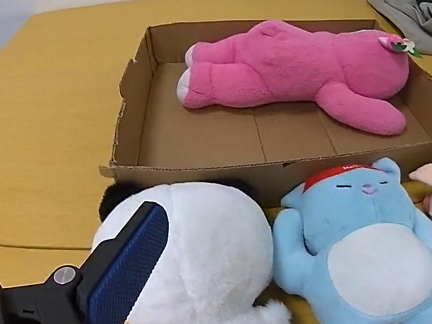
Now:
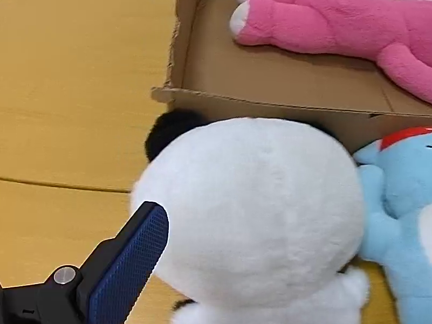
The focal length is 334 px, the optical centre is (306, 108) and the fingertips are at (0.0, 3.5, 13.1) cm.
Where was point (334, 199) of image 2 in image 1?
[223, 248]
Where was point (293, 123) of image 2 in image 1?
[203, 185]
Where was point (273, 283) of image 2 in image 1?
[181, 314]
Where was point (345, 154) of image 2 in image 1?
[248, 206]
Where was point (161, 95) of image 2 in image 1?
[106, 172]
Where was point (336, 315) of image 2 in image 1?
out of view
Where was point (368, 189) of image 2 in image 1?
[286, 231]
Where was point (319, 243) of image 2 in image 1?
[210, 283]
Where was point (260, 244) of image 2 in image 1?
[165, 284]
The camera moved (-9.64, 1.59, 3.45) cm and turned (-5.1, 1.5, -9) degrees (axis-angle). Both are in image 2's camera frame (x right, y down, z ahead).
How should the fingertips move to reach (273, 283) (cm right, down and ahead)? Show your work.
In image 1: (181, 314)
Lens distortion: too large to triangulate
Depth by eye ≈ 16.7 cm
Right of the camera ≈ -1.8 cm
Down from the camera ≈ 9.7 cm
Offset = (right, down, depth) - fingertips = (-1.8, 9.7, 16.7) - (0.0, 3.5, 13.1) = (-1.8, 6.2, 3.6) cm
Would the fingertips close on that exact spot? no
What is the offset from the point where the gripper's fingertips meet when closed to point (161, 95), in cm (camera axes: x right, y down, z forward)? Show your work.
In image 1: (106, 172)
Lens distortion: too large to triangulate
Depth by eye ≈ 24.8 cm
Right of the camera ≈ -11.6 cm
Down from the camera ≈ -1.0 cm
Offset = (right, down, depth) - fingertips = (-11.6, -1.0, 24.8) - (0.0, 3.5, 13.1) = (-11.6, -4.5, 11.7) cm
Would the fingertips close on that exact spot? no
